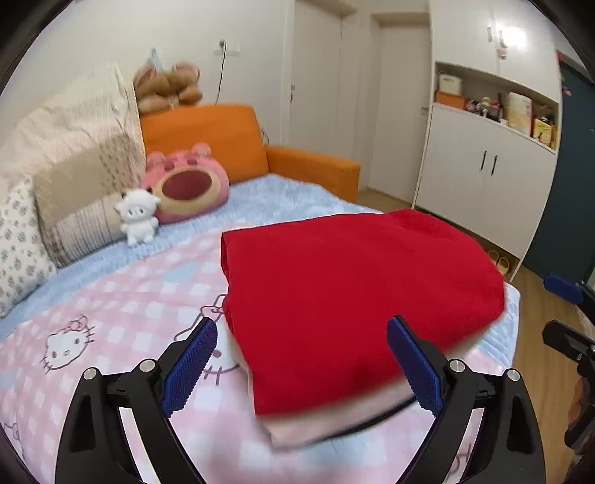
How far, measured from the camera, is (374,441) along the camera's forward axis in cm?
19.9

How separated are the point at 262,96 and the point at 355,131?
103.0 cm

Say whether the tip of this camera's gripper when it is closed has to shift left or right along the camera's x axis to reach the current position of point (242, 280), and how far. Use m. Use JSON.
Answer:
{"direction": "left", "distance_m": 0.051}

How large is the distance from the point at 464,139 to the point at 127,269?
1.81 meters

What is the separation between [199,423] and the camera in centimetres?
21.0

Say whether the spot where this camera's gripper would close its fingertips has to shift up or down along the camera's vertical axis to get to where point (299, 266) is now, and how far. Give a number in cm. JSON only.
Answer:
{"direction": "up", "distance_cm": 2.6}

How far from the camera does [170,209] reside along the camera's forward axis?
25.24 inches

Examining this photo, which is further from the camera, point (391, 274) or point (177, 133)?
point (177, 133)

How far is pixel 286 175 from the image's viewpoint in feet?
3.23

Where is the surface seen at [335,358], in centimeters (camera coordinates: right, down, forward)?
(2.5, 7.1, 15.0)

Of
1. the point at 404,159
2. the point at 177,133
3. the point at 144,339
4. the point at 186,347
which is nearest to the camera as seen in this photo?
the point at 186,347

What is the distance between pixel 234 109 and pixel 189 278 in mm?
857

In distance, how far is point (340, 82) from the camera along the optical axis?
5.510 ft

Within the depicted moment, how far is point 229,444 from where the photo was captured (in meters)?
0.19

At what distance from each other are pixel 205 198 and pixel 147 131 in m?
0.42

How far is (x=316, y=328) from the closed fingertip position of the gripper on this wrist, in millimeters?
40

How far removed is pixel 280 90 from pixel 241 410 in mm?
1646

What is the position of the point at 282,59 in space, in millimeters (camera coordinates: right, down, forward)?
(-111, -1305, 1105)

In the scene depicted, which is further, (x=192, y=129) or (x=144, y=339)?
(x=192, y=129)

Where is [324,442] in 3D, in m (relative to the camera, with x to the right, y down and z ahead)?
(0.029, 0.216, 0.202)

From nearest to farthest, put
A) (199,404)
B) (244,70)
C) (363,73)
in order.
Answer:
(199,404), (244,70), (363,73)

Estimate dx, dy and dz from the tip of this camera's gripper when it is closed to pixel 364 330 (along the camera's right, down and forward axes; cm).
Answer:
(4.9, 2.0, 3.0)

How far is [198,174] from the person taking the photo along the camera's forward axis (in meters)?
0.68

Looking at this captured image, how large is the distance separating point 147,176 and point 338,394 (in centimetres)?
79.9

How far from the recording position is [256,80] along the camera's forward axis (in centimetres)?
109.3

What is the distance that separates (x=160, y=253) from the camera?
0.53m

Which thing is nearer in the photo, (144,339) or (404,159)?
(144,339)
